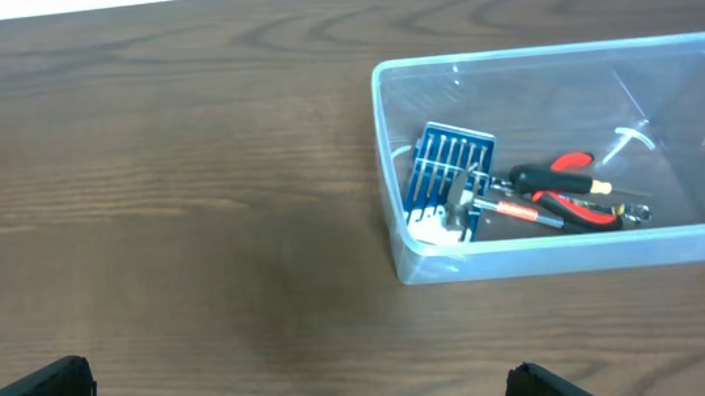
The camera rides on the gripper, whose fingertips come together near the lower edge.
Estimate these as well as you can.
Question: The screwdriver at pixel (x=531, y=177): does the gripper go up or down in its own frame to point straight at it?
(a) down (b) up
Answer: a

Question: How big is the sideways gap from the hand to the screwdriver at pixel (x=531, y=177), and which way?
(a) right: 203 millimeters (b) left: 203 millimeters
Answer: a

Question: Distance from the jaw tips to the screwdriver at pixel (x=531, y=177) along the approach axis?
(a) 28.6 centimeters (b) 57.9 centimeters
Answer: a

